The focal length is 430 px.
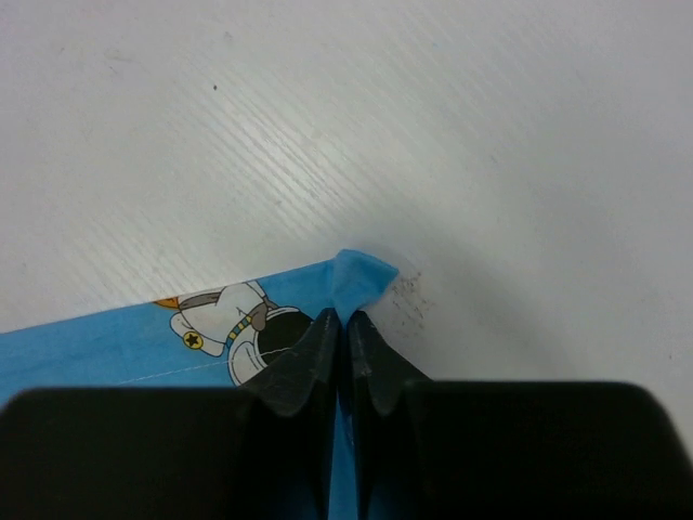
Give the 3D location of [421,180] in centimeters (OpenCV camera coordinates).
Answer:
(2.7, -2.7, 14.8)

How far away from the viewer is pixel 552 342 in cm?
14.9

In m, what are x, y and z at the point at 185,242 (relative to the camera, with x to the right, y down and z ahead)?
(-0.055, -0.006, 0.149)

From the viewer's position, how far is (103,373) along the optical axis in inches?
5.90

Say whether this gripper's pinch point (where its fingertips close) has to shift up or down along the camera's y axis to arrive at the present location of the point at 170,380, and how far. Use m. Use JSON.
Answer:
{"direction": "down", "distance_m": 0.022}

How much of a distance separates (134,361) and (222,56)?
0.363 feet

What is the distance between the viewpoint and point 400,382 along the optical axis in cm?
8.2

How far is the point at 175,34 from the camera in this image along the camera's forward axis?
147mm

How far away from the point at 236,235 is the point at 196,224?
0.015m

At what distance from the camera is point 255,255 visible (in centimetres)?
14.9

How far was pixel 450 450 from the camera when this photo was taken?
30mm

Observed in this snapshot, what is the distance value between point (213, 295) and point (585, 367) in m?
0.133

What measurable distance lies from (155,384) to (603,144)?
17.9cm

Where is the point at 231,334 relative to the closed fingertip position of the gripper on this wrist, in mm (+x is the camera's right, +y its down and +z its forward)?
(-39, 6, 0)

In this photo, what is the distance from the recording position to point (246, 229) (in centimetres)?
14.9

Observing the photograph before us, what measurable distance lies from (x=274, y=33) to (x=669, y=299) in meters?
0.167

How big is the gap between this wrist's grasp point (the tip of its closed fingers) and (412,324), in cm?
2.4

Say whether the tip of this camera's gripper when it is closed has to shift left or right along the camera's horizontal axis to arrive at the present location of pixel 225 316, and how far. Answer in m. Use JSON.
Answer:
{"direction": "left", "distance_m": 0.041}

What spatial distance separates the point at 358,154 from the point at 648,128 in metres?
0.102

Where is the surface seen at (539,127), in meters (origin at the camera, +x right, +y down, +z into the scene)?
(0.069, -0.046, 0.148)

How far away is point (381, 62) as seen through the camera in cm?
14.7

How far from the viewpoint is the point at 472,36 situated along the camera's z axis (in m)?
0.147
